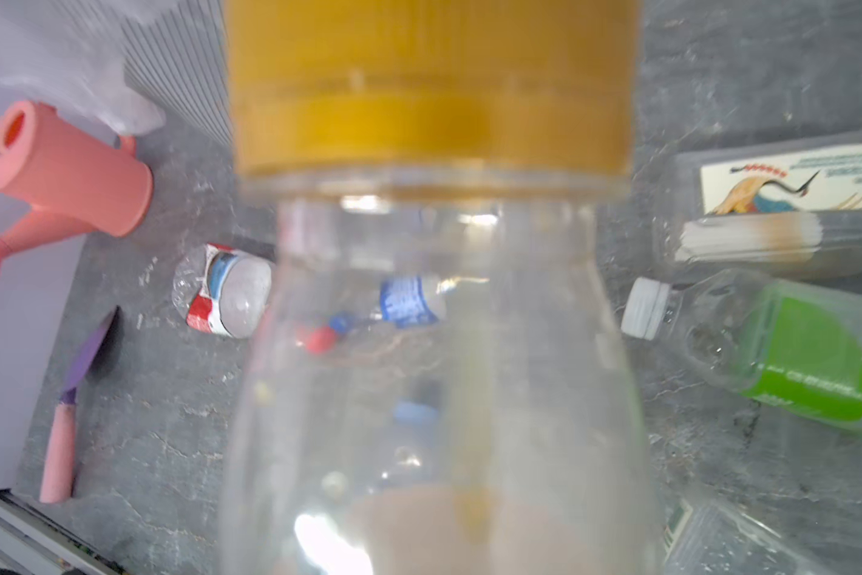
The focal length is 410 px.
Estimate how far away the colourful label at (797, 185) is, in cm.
20.5
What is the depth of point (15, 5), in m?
0.13
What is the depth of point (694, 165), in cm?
21.5
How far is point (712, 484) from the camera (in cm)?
23.8
